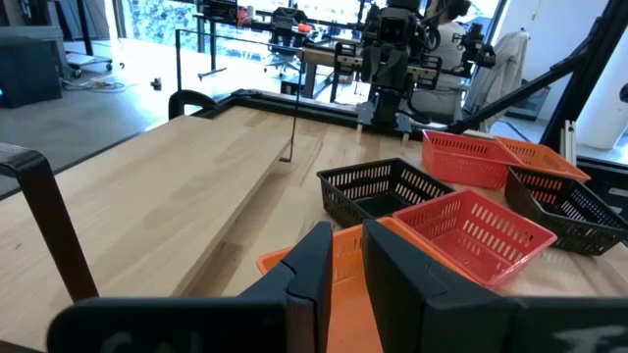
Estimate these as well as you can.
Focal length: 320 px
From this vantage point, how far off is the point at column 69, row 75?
3742 millimetres
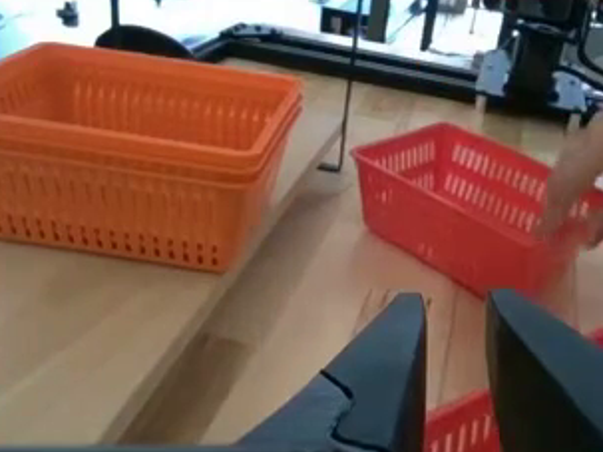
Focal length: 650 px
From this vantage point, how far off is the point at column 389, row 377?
73 millimetres
